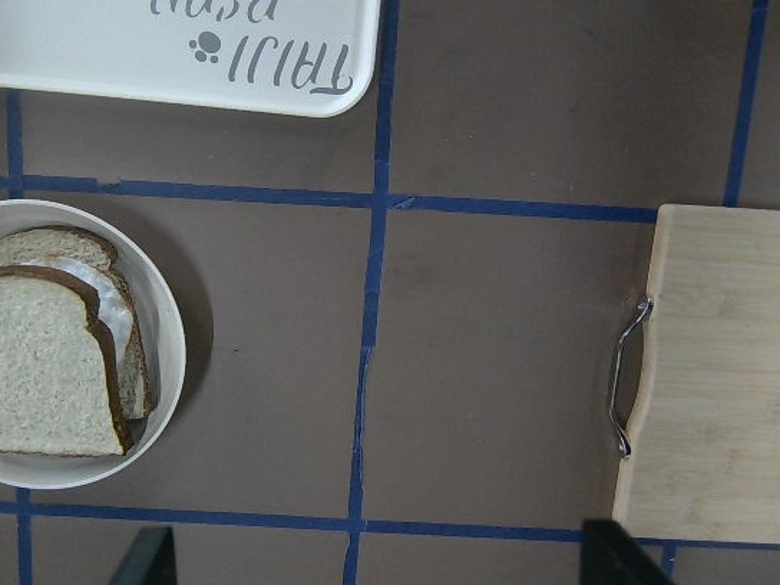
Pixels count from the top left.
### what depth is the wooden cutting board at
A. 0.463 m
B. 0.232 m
A. 0.463 m

